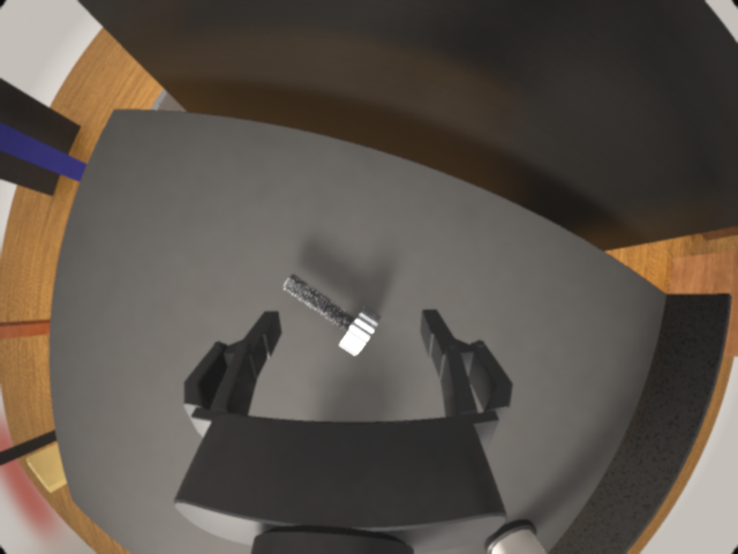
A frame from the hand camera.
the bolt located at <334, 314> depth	27.5 cm
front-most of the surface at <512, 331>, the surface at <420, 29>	The surface at <420, 29>
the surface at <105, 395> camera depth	30.1 cm
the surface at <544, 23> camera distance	14.6 cm
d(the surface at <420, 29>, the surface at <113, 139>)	52.8 cm
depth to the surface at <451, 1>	16.6 cm
